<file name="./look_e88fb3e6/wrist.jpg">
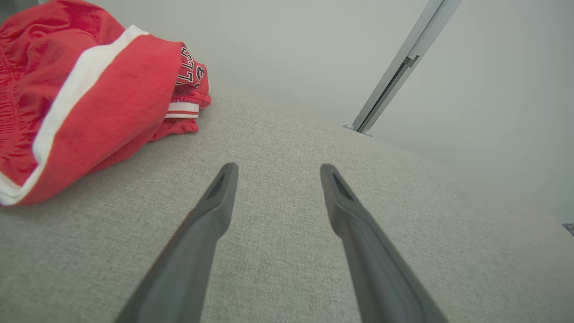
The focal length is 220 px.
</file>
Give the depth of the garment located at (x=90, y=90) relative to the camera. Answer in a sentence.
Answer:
From where the picture was taken, the garment located at (x=90, y=90) is about 0.154 metres away.
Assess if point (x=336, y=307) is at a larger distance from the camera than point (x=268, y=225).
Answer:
No.
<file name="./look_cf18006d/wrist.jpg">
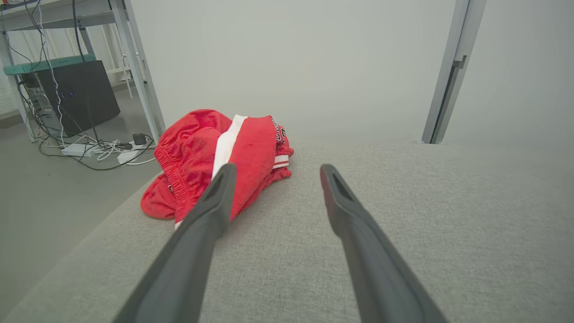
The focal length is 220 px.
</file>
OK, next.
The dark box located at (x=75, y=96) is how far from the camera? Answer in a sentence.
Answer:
The estimated depth of the dark box located at (x=75, y=96) from the camera is 1.479 metres.
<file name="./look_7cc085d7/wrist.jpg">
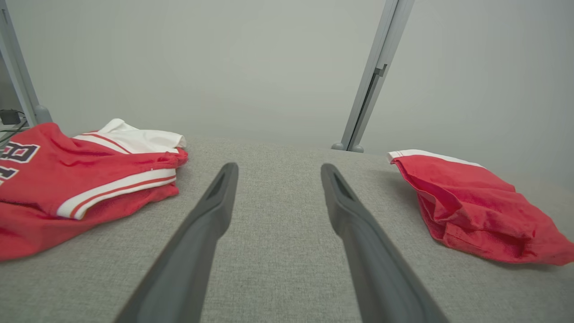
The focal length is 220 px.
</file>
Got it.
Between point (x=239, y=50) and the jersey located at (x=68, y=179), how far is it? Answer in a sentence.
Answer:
The jersey located at (x=68, y=179) and point (x=239, y=50) are 0.487 metres apart.
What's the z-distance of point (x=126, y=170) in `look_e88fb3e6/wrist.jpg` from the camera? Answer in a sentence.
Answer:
The depth of point (x=126, y=170) in `look_e88fb3e6/wrist.jpg` is 0.195 metres.
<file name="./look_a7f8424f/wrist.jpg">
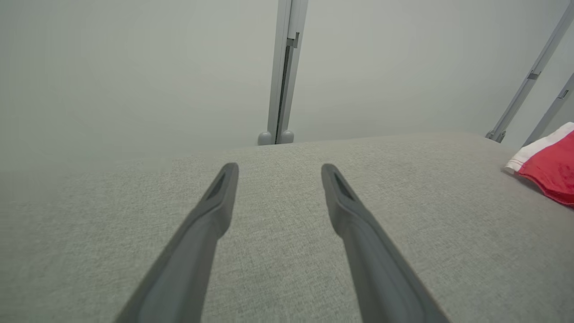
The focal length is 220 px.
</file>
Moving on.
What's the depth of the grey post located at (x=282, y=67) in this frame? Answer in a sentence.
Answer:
The distance from the camera to the grey post located at (x=282, y=67) is 0.538 metres.
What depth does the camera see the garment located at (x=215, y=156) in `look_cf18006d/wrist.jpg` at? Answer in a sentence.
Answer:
The depth at the garment located at (x=215, y=156) in `look_cf18006d/wrist.jpg` is 0.258 metres.
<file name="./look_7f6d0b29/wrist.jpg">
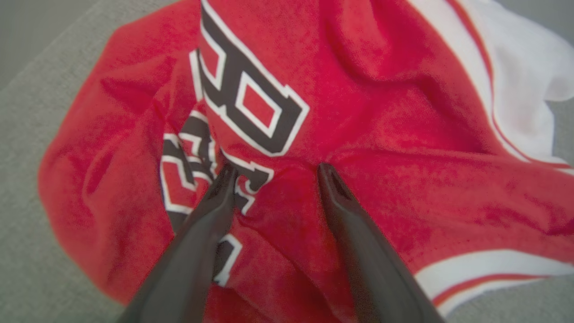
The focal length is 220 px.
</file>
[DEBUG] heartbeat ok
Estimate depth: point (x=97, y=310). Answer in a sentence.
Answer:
The camera sees point (x=97, y=310) at a depth of 0.087 metres.
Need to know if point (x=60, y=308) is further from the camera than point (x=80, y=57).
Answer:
No.
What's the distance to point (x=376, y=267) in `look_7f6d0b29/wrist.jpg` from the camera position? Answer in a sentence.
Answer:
In camera coordinates, point (x=376, y=267) in `look_7f6d0b29/wrist.jpg` has a depth of 0.060 metres.
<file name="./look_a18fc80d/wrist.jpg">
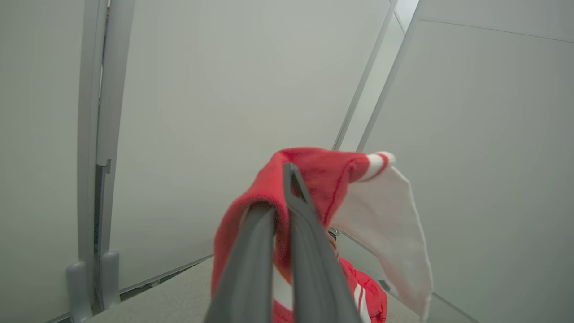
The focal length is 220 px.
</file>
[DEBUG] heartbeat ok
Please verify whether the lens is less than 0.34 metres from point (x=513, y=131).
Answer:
No.
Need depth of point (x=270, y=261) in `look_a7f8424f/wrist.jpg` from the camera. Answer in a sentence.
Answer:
From where the picture was taken, point (x=270, y=261) in `look_a7f8424f/wrist.jpg` is about 0.161 metres away.
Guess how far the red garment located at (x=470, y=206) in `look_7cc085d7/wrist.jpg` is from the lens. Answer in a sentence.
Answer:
From the lens, the red garment located at (x=470, y=206) in `look_7cc085d7/wrist.jpg` is about 0.234 metres away.
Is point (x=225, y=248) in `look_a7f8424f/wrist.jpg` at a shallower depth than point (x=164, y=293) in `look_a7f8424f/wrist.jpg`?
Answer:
No.
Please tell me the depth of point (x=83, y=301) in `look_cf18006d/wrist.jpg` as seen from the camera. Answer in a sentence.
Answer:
Seen from the camera, point (x=83, y=301) in `look_cf18006d/wrist.jpg` lies at a depth of 0.192 metres.
